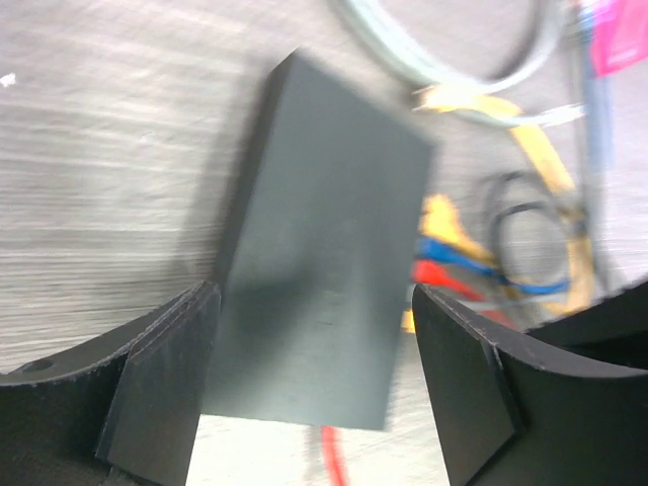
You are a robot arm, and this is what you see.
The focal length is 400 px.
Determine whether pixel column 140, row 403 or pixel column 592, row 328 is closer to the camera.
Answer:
pixel column 140, row 403
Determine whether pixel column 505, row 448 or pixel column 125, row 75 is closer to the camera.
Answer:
pixel column 505, row 448
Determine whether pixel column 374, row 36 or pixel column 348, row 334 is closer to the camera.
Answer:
pixel column 348, row 334
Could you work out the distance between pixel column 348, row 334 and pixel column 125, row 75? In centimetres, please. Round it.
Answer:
15 cm
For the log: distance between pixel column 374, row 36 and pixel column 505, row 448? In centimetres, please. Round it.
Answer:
22 cm
